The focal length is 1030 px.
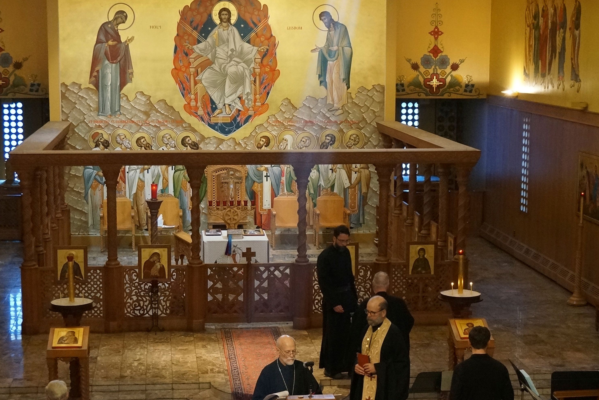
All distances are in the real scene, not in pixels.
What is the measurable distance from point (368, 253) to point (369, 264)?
4714 mm

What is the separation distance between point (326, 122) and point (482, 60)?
3.51m

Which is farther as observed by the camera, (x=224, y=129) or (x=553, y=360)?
(x=224, y=129)

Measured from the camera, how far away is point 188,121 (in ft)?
60.8

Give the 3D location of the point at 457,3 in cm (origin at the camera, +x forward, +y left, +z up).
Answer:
(1977, -300, 373)

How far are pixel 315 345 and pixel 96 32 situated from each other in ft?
25.8

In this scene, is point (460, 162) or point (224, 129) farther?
point (224, 129)

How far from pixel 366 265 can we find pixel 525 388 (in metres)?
5.18

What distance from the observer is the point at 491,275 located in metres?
17.0

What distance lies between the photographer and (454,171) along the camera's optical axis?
2156 centimetres

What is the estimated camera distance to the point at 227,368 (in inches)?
474

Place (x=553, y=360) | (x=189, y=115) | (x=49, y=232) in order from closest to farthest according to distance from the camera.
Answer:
(x=553, y=360), (x=49, y=232), (x=189, y=115)

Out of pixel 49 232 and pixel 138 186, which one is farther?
pixel 138 186

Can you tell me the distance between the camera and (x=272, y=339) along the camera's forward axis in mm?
13175

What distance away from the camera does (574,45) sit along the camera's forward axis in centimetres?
1596

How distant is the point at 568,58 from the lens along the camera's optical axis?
638 inches

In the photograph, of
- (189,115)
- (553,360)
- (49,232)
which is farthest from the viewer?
(189,115)

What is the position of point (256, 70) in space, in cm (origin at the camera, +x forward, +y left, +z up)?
(1849, 77, 231)

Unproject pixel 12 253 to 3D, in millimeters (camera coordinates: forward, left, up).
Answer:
(18434, 5164, -955)

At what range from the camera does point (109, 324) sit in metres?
13.2

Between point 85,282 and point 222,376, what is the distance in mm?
2495

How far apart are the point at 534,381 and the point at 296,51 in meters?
8.59

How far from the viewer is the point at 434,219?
20.8m
